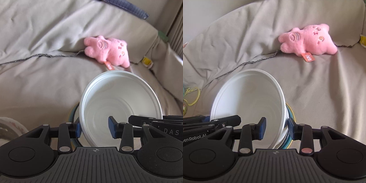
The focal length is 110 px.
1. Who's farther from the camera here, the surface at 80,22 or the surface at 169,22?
The surface at 169,22.
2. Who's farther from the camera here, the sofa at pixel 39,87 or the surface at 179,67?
The surface at 179,67.
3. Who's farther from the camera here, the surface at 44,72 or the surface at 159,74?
The surface at 159,74.
